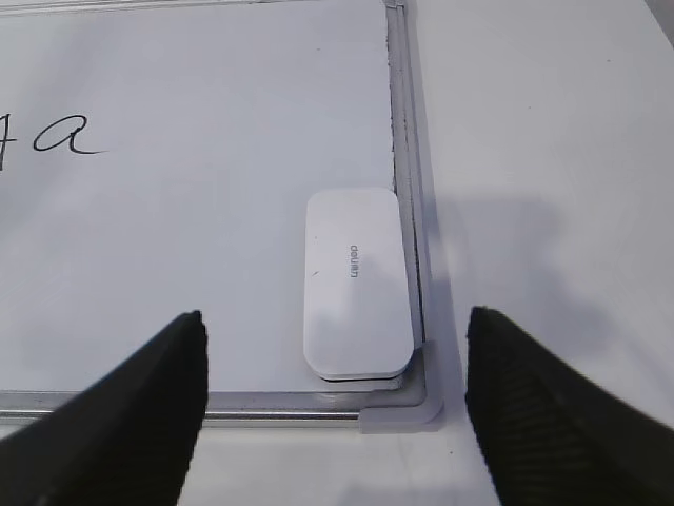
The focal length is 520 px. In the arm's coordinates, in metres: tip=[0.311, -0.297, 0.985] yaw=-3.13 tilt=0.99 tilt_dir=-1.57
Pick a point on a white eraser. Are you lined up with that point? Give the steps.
White eraser: pixel (359, 337)
Where the gripper would land, going straight down: (325, 469)
Offset right in the picture: about 0.019 m
Offset up in the picture: about 0.064 m
Picture right, in the arm's axes = (cos(yaw), sin(yaw)) = (cos(-3.13), sin(-3.13)) = (-1.000, -0.012)
Picture up, in the arm's axes = (-sin(yaw), cos(yaw)) = (0.012, -1.000)
Move = offset right * picture right + offset up * picture up = 0.019 * (-1.000, -0.012) + 0.064 * (0.012, -1.000) = (-0.018, -0.064) m
Target = tip + move = (0.311, -0.297) + (-0.018, -0.064) = (0.293, -0.361) m
Length of the move = sqrt((-0.018)^2 + (-0.064)^2) = 0.066 m
Lined up (within 0.02 m)? 0.066 >= 0.02, so no
